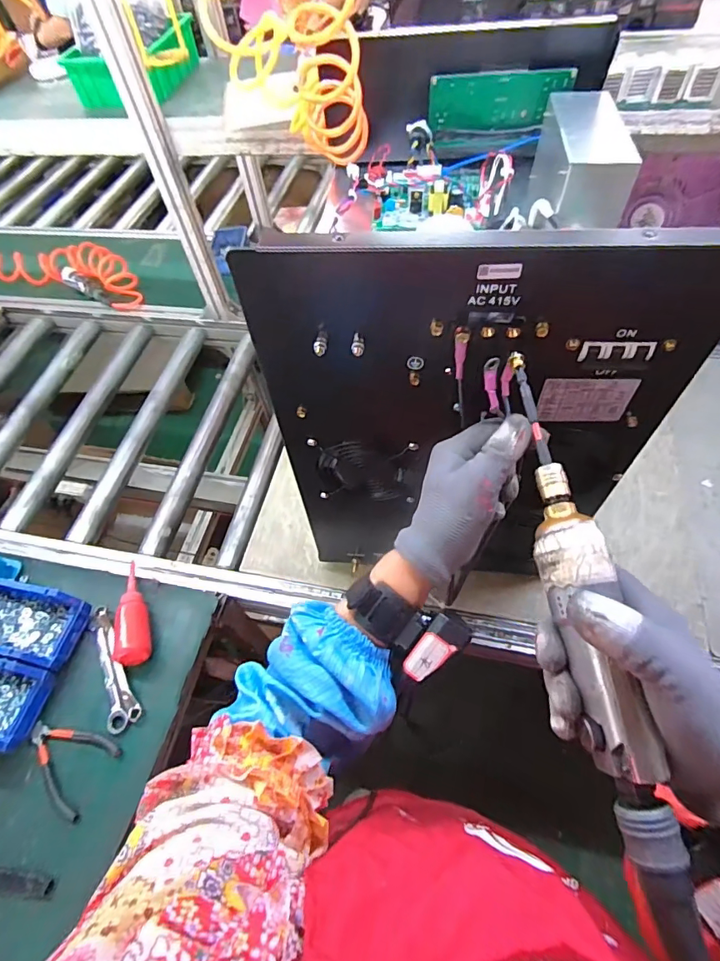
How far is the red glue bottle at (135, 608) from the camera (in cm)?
70.4
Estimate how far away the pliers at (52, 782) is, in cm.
61.5
